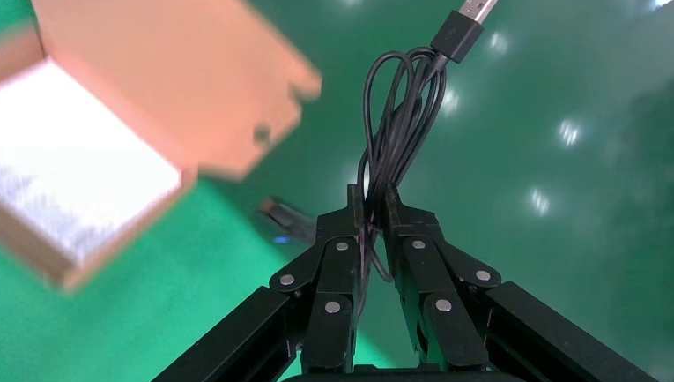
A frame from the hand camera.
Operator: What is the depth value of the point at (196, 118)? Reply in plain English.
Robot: Measured from the camera, the point at (196, 118) is 46.1 cm away.
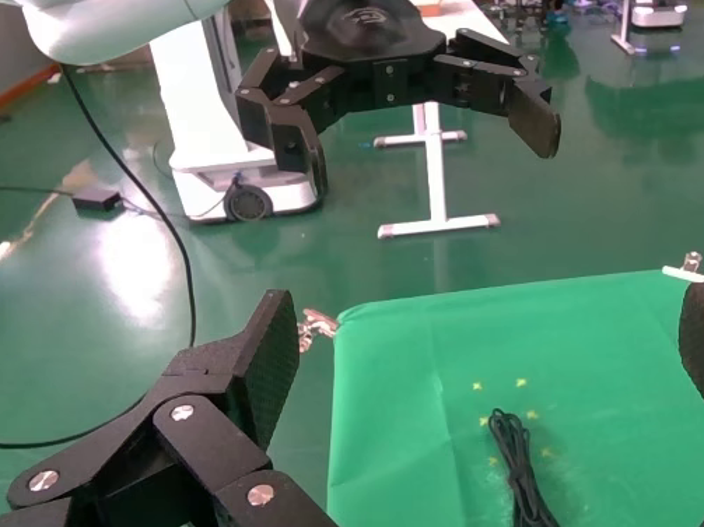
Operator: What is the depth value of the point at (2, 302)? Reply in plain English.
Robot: Measured from the camera, the point at (2, 302) is 121.7 cm away.
